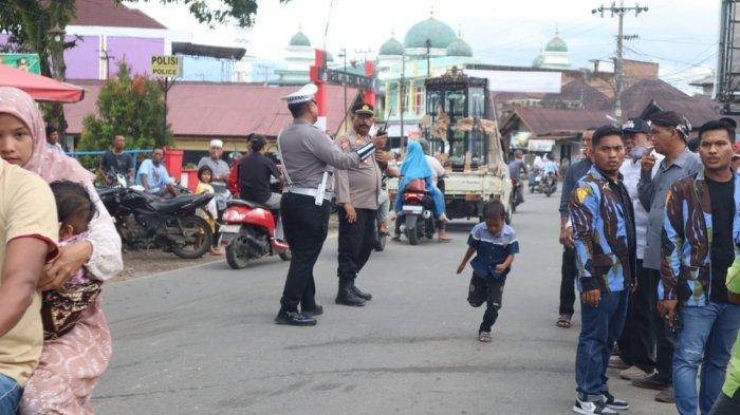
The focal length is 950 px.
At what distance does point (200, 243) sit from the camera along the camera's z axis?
1316 cm

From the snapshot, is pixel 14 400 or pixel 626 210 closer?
pixel 14 400

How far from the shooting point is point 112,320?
8.62 meters

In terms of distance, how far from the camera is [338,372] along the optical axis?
21.9 ft

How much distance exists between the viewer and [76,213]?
3.37 m

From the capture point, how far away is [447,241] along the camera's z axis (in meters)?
16.7

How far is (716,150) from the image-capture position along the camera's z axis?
5.05 m

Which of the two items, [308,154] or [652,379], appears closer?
[652,379]

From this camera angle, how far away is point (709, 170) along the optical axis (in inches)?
202

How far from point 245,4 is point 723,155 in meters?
9.19

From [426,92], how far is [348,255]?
14.8m

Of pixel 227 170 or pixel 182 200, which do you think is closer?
pixel 182 200

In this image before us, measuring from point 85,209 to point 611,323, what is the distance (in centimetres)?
352

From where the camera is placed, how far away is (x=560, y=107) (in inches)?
2749

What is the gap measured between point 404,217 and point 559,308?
23.8ft

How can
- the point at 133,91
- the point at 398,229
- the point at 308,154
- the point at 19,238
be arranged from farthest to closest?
the point at 133,91, the point at 398,229, the point at 308,154, the point at 19,238

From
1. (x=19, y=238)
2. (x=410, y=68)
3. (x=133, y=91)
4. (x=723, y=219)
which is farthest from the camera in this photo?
(x=410, y=68)

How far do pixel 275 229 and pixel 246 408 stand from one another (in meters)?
6.82

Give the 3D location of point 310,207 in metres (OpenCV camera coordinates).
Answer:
(-0.51, 0.00, 8.21)

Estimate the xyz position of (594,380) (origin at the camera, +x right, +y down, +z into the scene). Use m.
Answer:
(1.34, 1.03, 5.67)

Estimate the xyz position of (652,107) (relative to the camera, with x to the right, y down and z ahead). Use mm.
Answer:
(8574, -3045, 28875)

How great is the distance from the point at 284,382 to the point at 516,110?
57.0 m

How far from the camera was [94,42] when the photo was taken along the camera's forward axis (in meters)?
50.1
